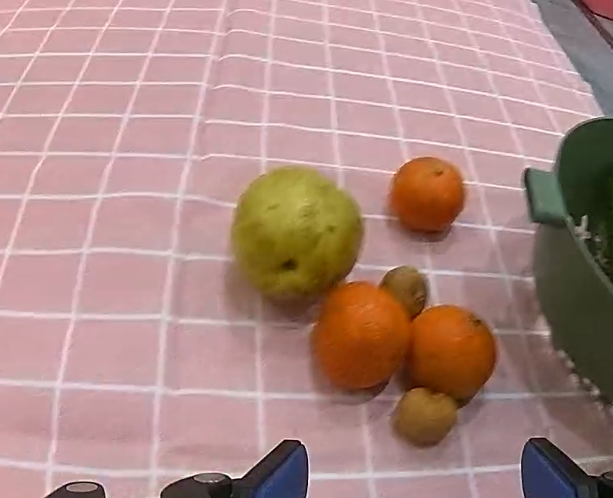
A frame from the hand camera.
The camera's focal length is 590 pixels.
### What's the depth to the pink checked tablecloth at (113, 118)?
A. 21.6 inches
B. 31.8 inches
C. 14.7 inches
C.

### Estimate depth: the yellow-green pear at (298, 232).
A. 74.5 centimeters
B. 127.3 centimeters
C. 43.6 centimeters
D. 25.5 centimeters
D.

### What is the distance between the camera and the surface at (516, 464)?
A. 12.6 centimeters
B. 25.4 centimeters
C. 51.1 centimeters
B.

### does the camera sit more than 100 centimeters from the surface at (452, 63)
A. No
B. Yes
A.

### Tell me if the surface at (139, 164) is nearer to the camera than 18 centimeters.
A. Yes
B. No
B.

